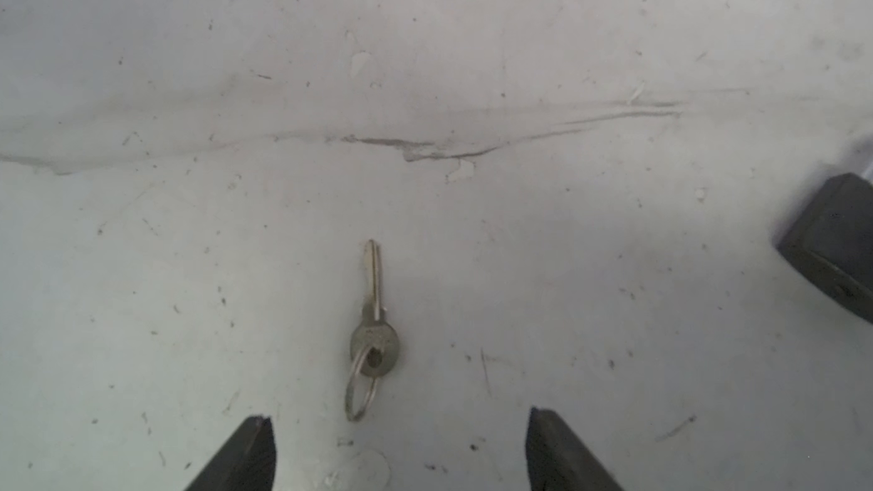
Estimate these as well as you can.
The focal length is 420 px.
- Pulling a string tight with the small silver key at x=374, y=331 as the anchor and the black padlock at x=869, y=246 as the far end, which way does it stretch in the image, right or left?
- Right
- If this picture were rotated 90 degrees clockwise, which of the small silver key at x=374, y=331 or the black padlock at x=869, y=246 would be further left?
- The small silver key
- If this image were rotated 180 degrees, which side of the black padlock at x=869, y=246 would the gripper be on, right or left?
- Right
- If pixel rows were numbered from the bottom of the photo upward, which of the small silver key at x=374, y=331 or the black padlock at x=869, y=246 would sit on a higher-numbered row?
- The black padlock
